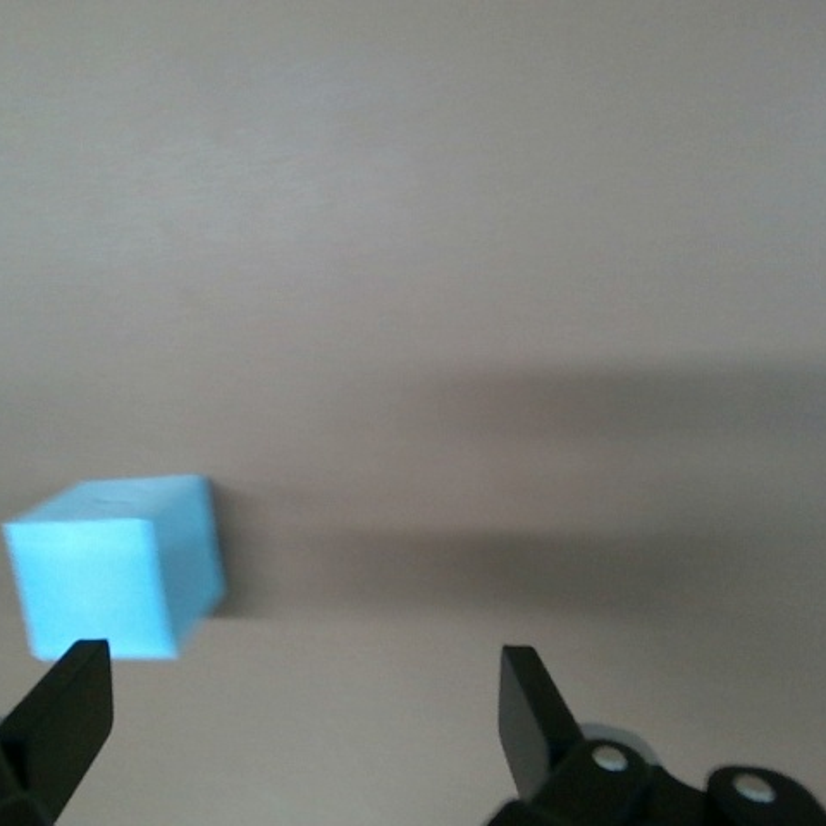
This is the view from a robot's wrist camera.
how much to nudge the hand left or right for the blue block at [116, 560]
Left by 7.6 cm
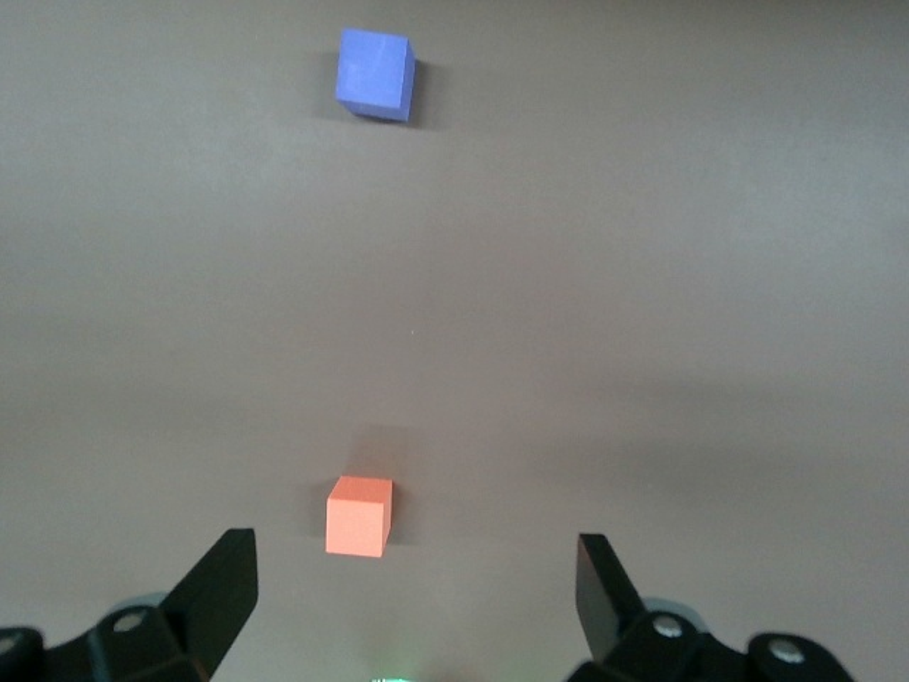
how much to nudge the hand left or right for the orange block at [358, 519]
Left by 9.0 cm
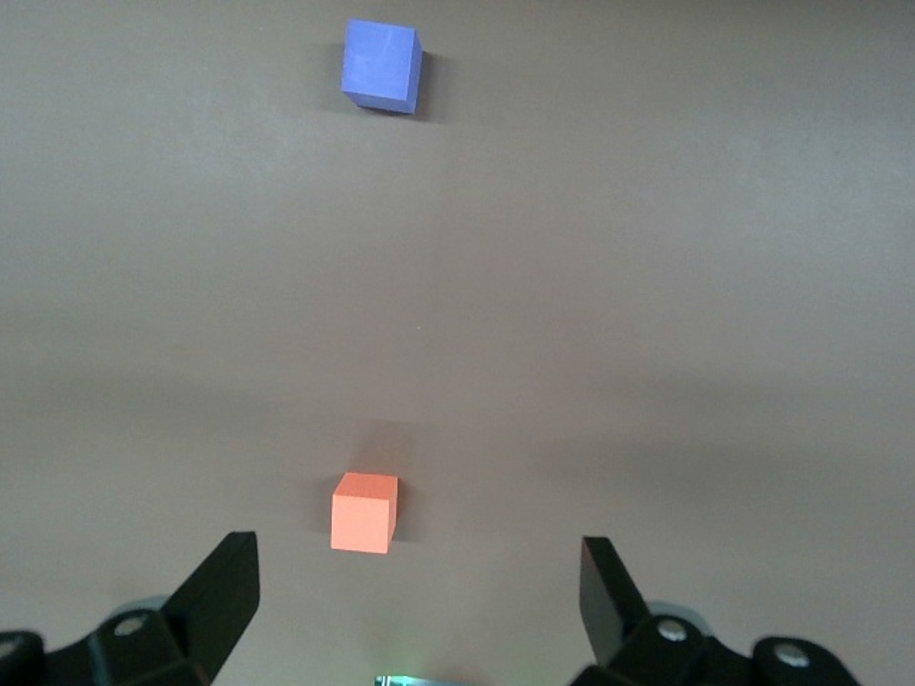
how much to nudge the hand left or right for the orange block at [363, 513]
Left by 8.7 cm
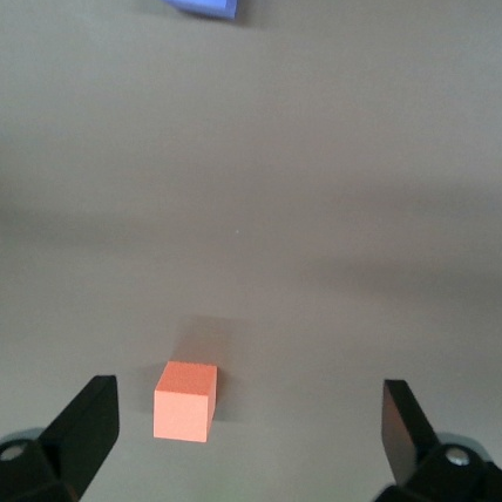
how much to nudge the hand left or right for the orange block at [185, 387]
Left by 9.7 cm
